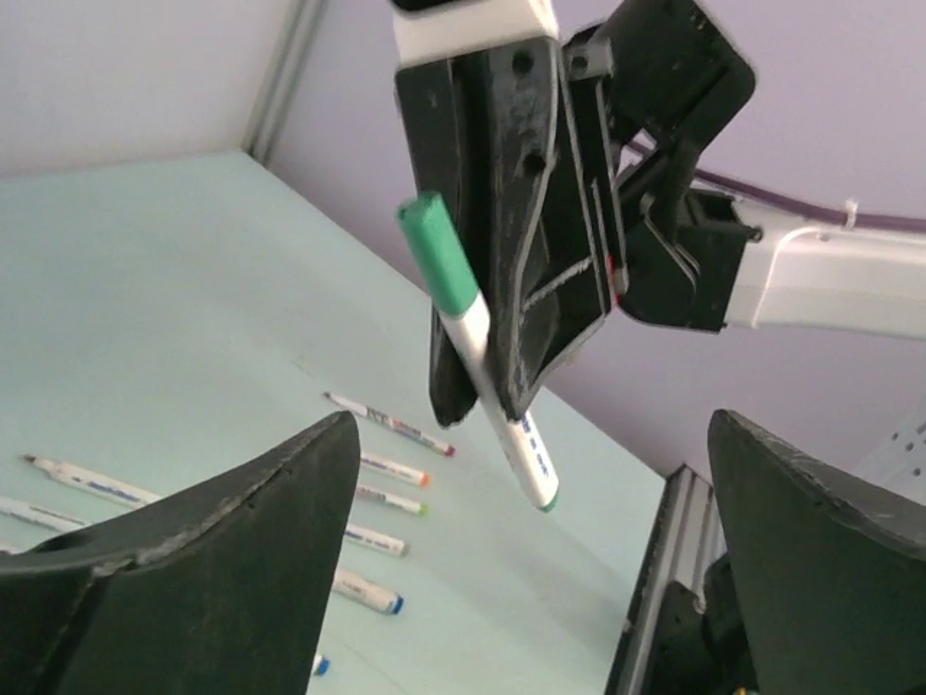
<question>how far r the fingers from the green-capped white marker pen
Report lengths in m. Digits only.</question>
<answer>0.05</answer>
